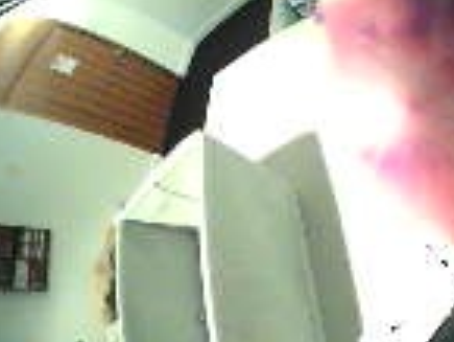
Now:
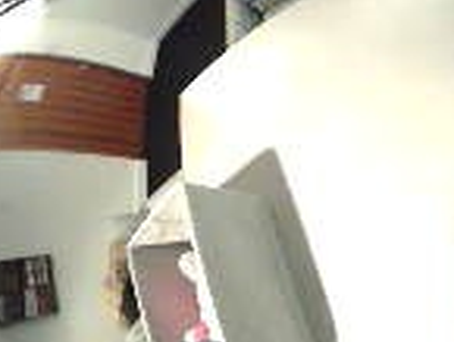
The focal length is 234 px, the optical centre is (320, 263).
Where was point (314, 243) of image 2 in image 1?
[353, 246]
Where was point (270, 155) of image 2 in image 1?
[311, 139]
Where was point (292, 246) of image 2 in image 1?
[323, 248]
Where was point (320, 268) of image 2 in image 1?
[357, 279]
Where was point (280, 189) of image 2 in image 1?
[317, 179]
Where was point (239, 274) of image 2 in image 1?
[254, 267]
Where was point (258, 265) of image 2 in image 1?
[279, 262]
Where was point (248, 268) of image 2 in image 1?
[267, 262]
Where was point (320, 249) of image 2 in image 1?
[360, 255]
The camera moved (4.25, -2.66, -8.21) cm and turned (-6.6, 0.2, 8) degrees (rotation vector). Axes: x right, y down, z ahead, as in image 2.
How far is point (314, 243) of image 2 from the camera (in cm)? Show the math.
In image 1: (353, 246)
Lens distortion: small
Corrected for the turn = (353, 246) rotated by (6.6, -0.2, -8) degrees = (348, 214)
Parallax in x = 348 - 314 = 34 px
Pixels from centre = 348 - 320 = 28 px
Depth = (focal length * move right - pixels from centre * move ahead) / parallax = (234 * 4.25 - 28 * (-8.21)) / 34 = (994.5 - (-229.88)) / 34 = 1224.38 / 34 = 36.0 cm
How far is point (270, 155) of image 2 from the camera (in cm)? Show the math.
In image 1: (311, 139)
Lens distortion: too large to triangulate
Depth ≈ 38.5 cm
